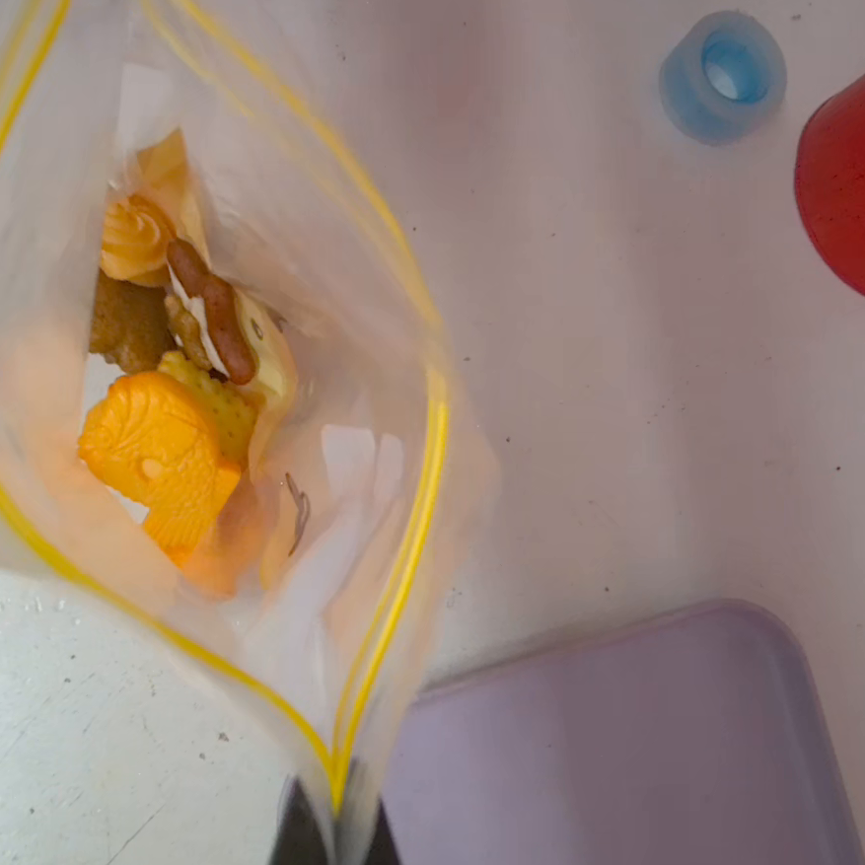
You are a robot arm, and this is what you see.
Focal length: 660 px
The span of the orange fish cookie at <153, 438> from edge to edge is 45 mm.
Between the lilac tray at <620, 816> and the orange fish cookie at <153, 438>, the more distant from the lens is the lilac tray.
